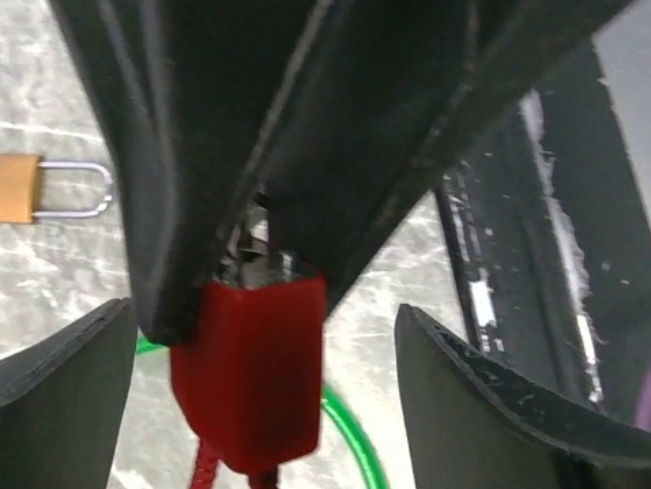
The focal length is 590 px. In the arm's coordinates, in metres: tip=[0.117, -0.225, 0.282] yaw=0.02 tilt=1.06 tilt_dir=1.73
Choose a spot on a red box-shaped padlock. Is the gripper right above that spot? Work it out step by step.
Red box-shaped padlock: at (247, 365)
Spot straight below the gripper: (267, 316)
Error right in the picture ≈ 0.015 m, ignoring height (the point only appears left of the landing spot because of the viewpoint)
Error up in the picture ≈ -0.009 m
Picture right, in the arm's axes = (cos(yaw), sin(yaw)) = (cos(0.02), sin(0.02)) = (1.000, 0.020)
Picture up, in the arm's axes = (-sin(yaw), cos(yaw)) = (-0.020, 1.000)
Move = error right * picture right + error up * picture up = 0.015 * (1.000, 0.020) + (-0.009) * (-0.020, 1.000) = (0.015, -0.009) m
Target = tip + move = (0.117, -0.225) + (0.015, -0.009) = (0.132, -0.234) m
Distance to move = sqrt(0.015^2 + (-0.009)^2) = 0.017 m
Lined up (within 0.02 m)? 0.017 < 0.02, so yes
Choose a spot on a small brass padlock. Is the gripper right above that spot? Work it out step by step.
Small brass padlock: at (14, 181)
Spot straight below the gripper: (267, 316)
Error right in the picture ≈ -0.290 m
Error up in the picture ≈ 0.117 m
Picture right, in the arm's axes = (cos(yaw), sin(yaw)) = (cos(0.02), sin(0.02)) = (1.000, 0.020)
Picture up, in the arm's axes = (-sin(yaw), cos(yaw)) = (-0.020, 1.000)
Move = error right * picture right + error up * picture up = -0.290 * (1.000, 0.020) + 0.117 * (-0.020, 1.000) = (-0.292, 0.111) m
Target = tip + move = (0.117, -0.225) + (-0.292, 0.111) = (-0.175, -0.114) m
Distance to move = sqrt((-0.292)^2 + 0.111^2) = 0.312 m
Lined up (within 0.02 m)? 0.312 >= 0.02, so no
